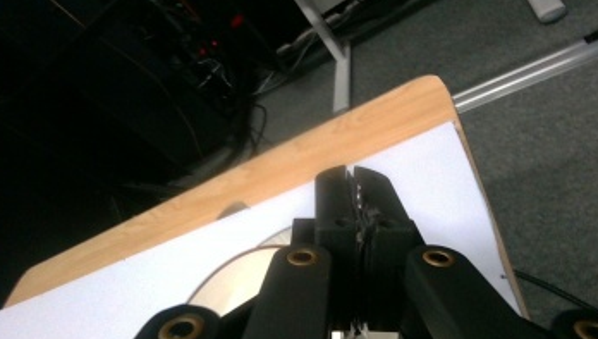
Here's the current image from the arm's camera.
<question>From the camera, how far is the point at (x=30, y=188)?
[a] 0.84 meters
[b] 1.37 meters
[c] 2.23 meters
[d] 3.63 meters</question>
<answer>b</answer>
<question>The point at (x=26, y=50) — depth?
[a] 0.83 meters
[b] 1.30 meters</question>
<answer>b</answer>
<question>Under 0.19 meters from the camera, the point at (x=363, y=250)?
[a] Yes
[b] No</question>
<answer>a</answer>
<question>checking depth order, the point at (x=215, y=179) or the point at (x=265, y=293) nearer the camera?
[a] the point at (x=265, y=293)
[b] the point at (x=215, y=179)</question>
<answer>a</answer>
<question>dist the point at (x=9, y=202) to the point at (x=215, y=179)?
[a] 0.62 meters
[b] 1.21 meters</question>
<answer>b</answer>
